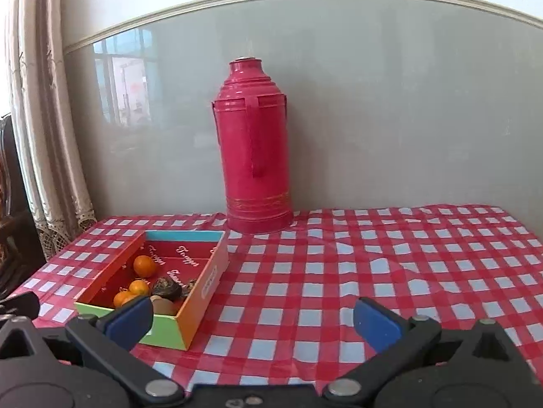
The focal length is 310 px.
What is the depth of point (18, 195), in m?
0.781
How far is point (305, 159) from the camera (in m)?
0.723
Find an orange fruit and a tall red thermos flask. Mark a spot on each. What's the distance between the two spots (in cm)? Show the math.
Orange fruit: pixel (145, 267), depth ≈ 50.5 cm
Tall red thermos flask: pixel (249, 105), depth ≈ 52.8 cm
Offset in the image plane ≈ 33.8 cm
Depth offset = 52.8 − 50.5 = 2.3 cm
Distance = √(offset in the image plane² + depth offset²) = √(33.8² + 2.3²) = 33.9 cm
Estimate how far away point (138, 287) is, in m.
0.444
